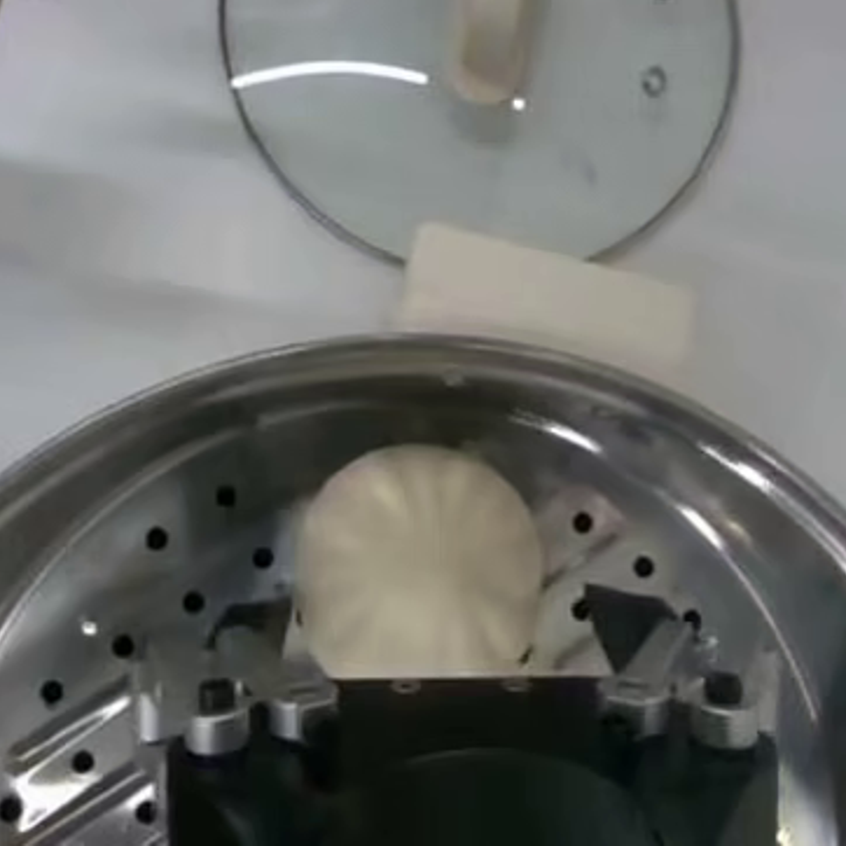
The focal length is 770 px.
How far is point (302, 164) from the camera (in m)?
0.409
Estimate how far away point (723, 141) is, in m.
0.420
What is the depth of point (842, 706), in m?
0.204
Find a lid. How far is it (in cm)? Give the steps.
Pixel: (508, 113)
Opposite edges: (244, 122), (723, 122)
Size in pixels = 723 - 244 = 479 px
True size ≈ 25.8 cm
Distance = focal length * true size / size in pixels = 770 * 25.8 / 479 = 41.5 cm
